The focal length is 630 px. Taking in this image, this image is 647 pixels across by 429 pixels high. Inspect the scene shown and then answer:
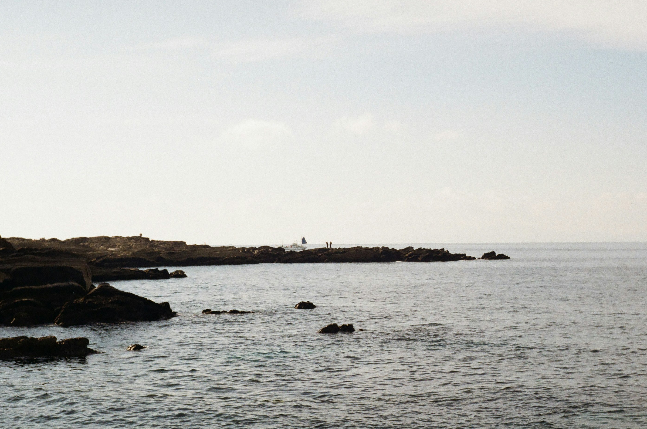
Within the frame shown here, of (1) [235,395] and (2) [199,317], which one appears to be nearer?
(1) [235,395]

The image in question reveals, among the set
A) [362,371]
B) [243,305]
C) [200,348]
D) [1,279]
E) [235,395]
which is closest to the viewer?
[235,395]

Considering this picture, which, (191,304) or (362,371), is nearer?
(362,371)

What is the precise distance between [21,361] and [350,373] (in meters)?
18.4

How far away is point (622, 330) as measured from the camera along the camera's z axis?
4751 cm

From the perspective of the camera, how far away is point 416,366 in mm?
34322

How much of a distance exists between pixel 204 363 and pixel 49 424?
12945mm

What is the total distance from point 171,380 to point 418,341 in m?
18.3

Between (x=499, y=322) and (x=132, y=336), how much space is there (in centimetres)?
2921

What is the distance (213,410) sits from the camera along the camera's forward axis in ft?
83.4

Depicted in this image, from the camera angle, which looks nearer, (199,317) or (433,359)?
(433,359)

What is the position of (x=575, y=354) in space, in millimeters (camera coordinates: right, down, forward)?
(14875, 8290, 37332)

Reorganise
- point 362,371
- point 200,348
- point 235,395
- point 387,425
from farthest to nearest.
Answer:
point 200,348 → point 362,371 → point 235,395 → point 387,425

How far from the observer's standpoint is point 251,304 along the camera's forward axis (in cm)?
7084

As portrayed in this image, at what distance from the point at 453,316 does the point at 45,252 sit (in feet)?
130

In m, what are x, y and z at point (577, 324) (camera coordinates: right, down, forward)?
(20.41, 8.88, 50.84)

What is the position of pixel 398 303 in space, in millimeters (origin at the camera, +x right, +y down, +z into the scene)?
(8509, 10019, 71437)

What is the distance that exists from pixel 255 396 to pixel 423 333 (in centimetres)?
2191

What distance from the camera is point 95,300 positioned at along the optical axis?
180 ft

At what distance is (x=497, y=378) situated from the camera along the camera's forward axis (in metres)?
31.0

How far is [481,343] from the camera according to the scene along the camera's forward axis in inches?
1655

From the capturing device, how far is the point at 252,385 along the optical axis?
29976 millimetres

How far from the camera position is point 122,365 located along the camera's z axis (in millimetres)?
34878
